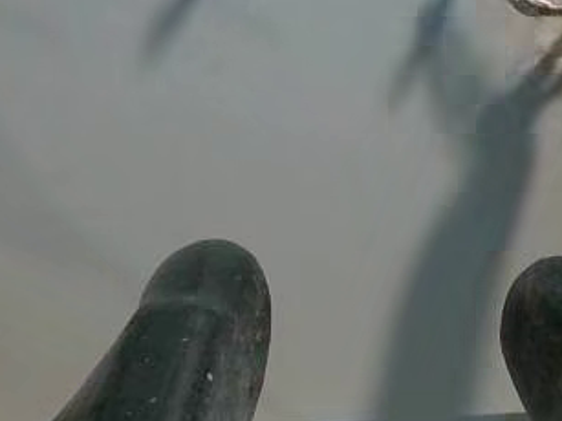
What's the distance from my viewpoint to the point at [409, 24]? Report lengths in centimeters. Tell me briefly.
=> Looking through the camera, the point at [409, 24] is about 19.4 cm away.
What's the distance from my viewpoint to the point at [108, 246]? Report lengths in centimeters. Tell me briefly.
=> Looking through the camera, the point at [108, 246] is about 19.9 cm away.
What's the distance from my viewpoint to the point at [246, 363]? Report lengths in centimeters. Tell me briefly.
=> Looking through the camera, the point at [246, 363] is about 8.5 cm away.
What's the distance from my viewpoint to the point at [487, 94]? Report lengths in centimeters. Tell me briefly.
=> Looking through the camera, the point at [487, 94] is about 20.5 cm away.
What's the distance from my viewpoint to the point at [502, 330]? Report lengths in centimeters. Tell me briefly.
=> Looking through the camera, the point at [502, 330] is about 10.4 cm away.
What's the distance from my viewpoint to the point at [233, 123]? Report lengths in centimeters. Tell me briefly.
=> Looking through the camera, the point at [233, 123] is about 19.4 cm away.
